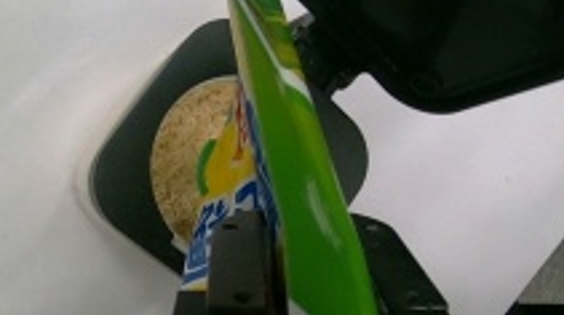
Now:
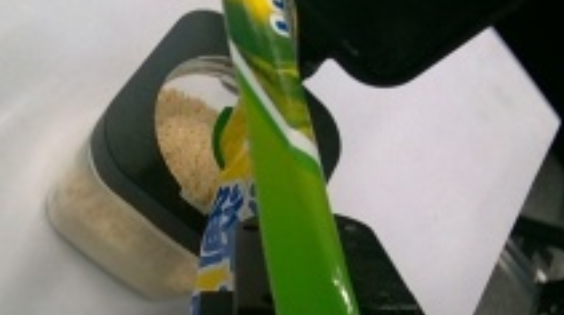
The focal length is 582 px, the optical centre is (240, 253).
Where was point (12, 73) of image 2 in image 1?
[41, 35]
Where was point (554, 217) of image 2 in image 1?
out of view
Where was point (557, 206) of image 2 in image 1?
out of view
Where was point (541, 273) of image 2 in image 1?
out of view
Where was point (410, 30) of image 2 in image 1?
[460, 63]
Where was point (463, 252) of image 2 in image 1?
[535, 218]
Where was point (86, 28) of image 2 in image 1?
out of view
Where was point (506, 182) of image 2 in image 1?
out of view
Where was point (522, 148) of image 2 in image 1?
out of view
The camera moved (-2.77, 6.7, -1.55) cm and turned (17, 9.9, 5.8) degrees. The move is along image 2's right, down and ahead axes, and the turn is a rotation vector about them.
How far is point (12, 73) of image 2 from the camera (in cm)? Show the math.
In image 1: (41, 35)
Lens distortion: small
With the camera's turn undone = (41, 35) rotated by (-17, -9.9, -5.8) degrees = (-77, 234)
Disparity in y = 234 - 73 = 161 px
Pixels from centre = 234 - 253 = -19 px
Depth = (focal length * move down - pixels from centre * move ahead) / disparity = (582 * 6.7 - (-19) * (-1.55)) / 161 = (3899.4 - 29.45) / 161 = 3869.95 / 161 = 24.0 cm
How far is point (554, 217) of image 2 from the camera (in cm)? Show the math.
In image 1: out of view, so can't triangulate
Depth: about 154.9 cm
